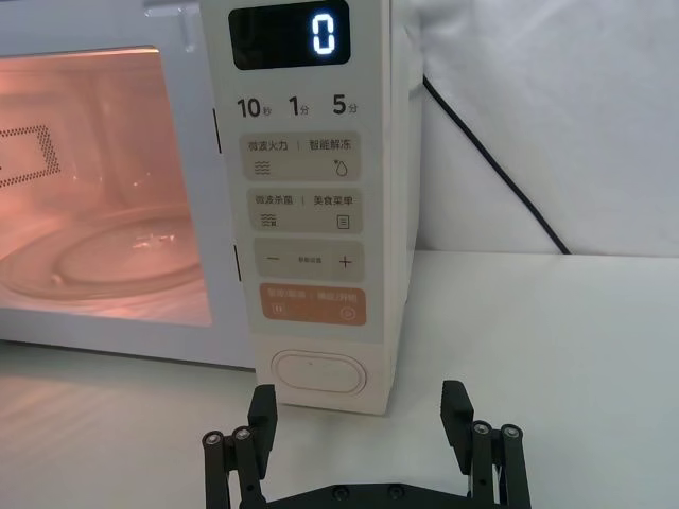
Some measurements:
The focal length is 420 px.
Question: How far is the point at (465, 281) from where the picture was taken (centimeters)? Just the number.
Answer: 43.5

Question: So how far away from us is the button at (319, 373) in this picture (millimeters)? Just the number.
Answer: 247

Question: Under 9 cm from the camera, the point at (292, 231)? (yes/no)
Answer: no

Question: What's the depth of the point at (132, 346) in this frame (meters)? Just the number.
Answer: 0.294

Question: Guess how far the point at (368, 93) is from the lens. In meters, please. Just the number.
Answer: 0.179

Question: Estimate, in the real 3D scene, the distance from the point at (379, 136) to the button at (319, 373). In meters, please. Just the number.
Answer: 0.140

